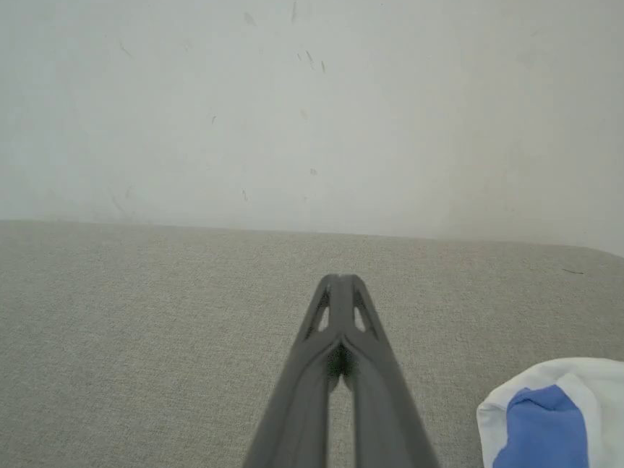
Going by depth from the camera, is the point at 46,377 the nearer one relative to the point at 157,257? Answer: Yep
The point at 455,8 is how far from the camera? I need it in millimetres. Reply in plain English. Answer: From where the picture was taken, the point at 455,8 is about 440 millimetres away.
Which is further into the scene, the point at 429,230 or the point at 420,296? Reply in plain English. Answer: Ranking the point at 429,230 and the point at 420,296 by depth, the farther comes out as the point at 429,230.
